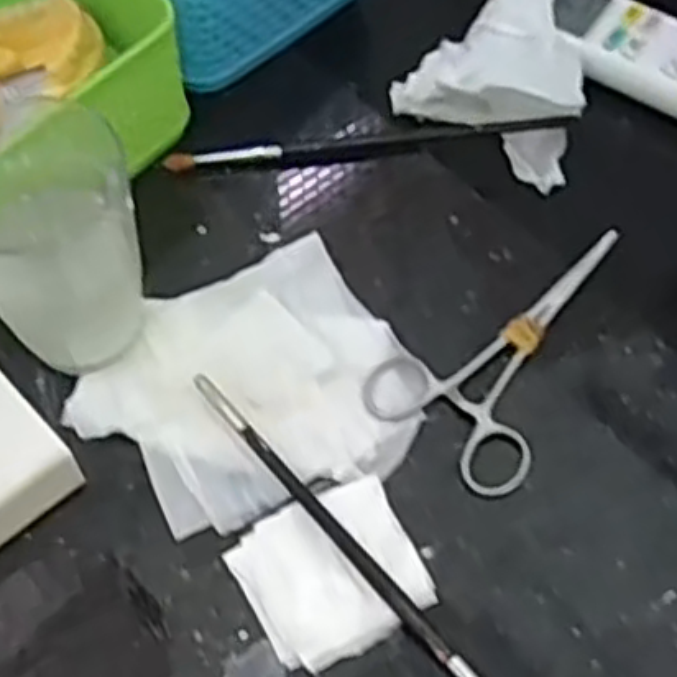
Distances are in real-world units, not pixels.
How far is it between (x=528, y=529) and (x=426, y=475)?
1.67 inches

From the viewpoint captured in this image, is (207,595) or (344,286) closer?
(207,595)

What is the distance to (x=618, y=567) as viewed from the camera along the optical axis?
14.74 inches

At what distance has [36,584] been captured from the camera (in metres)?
0.369

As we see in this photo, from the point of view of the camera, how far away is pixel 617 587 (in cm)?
37.1

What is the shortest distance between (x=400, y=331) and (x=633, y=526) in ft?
0.389

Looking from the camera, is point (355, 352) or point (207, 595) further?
point (355, 352)

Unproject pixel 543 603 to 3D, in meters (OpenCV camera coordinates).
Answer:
(0.073, 0.096, 0.368)

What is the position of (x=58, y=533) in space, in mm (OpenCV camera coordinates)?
(-104, 73, 377)

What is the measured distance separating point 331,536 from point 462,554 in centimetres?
4.9

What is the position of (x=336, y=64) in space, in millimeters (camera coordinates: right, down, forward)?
(-2, -142, 559)

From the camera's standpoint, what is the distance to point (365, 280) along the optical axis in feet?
1.443

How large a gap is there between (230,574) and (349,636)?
48 millimetres

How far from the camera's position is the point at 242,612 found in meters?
0.362

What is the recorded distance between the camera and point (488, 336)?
0.421 m

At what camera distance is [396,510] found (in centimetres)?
38.1

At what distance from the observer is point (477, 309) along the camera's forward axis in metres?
0.430

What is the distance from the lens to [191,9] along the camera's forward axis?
44.7 centimetres

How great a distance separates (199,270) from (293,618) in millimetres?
157

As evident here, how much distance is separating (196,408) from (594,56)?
256mm
